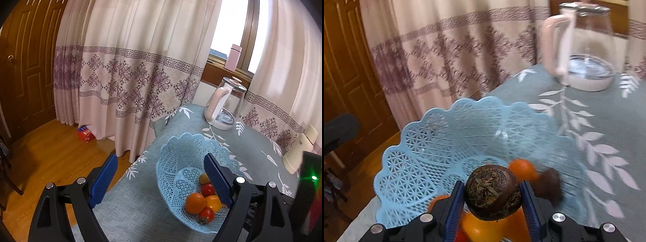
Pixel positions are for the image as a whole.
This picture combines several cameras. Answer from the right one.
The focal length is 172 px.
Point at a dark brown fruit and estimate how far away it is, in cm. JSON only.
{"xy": [493, 194], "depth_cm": 10.1}
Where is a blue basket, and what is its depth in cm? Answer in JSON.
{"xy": [427, 152], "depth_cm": 21.9}
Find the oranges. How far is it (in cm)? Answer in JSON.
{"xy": [489, 229], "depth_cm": 13.7}
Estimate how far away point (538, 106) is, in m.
0.300
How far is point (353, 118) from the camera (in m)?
0.095
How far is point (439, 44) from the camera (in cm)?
80.5
